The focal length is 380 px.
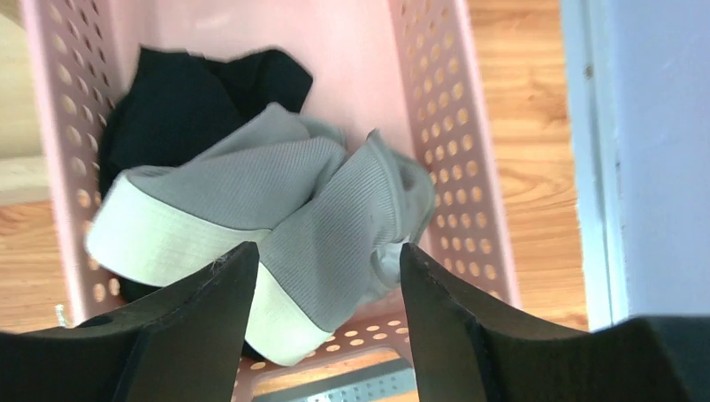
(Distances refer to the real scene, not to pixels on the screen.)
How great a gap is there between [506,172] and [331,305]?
0.611 ft

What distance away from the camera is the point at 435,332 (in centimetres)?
9.1

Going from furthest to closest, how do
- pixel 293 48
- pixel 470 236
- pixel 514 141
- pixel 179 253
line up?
pixel 514 141 → pixel 293 48 → pixel 470 236 → pixel 179 253

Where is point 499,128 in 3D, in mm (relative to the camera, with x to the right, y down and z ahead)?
(113, -57, 302)

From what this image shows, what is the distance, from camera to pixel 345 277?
19.0cm

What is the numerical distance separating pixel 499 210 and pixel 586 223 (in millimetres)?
182

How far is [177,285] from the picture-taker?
0.318 feet

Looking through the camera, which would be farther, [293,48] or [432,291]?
[293,48]

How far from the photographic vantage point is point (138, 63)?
22.5 cm

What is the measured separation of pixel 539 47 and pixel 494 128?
0.270 ft

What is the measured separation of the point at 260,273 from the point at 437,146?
136 mm

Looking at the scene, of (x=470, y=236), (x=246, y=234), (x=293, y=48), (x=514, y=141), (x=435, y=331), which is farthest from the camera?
(x=514, y=141)

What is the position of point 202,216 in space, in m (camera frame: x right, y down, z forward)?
(-0.066, 0.007, 0.161)

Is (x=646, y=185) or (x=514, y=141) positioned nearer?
(x=514, y=141)

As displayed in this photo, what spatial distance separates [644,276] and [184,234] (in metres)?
0.407

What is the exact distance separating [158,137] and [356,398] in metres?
0.160

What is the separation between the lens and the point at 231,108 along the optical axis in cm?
20.2

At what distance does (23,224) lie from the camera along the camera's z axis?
225 millimetres

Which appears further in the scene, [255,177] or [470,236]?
[470,236]

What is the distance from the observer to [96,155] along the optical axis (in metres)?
0.190

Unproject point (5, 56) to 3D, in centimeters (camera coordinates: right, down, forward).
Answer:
(-21.3, -8.8, 22.4)

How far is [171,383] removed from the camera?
0.242ft

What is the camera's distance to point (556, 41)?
0.319 m
